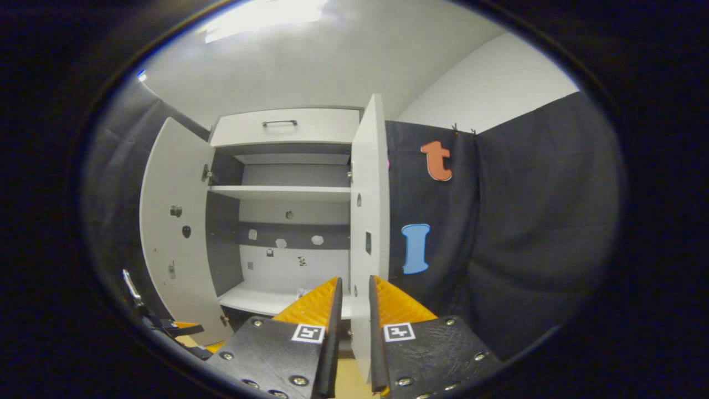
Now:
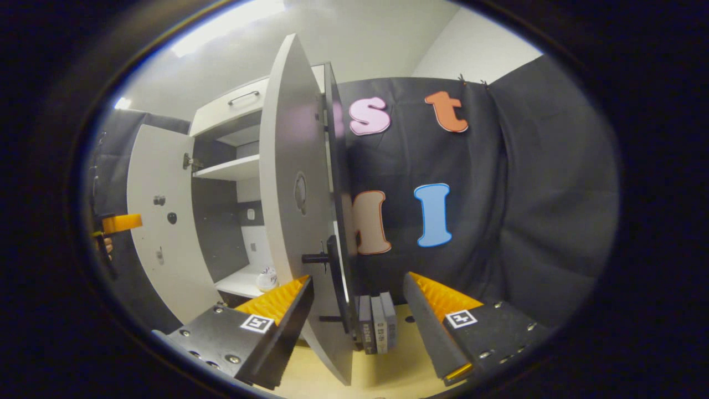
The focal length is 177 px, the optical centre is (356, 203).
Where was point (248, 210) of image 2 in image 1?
[250, 230]
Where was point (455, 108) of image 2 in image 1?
[444, 159]
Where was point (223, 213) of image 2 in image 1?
[226, 230]
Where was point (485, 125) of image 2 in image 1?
[466, 175]
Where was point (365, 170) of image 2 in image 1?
hidden
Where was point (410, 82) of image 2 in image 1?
[411, 129]
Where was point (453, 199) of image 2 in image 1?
[432, 237]
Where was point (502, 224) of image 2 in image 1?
[470, 258]
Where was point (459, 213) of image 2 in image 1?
[435, 248]
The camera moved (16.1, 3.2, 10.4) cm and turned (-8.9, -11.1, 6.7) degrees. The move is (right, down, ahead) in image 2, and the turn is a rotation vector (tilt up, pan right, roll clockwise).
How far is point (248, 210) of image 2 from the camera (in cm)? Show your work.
In image 1: (250, 230)
Lens distortion: too large to triangulate
Depth by eye ≈ 69.6 cm
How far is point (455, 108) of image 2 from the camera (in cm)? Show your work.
In image 1: (444, 159)
Lens distortion: too large to triangulate
Depth by eye ≈ 68.6 cm
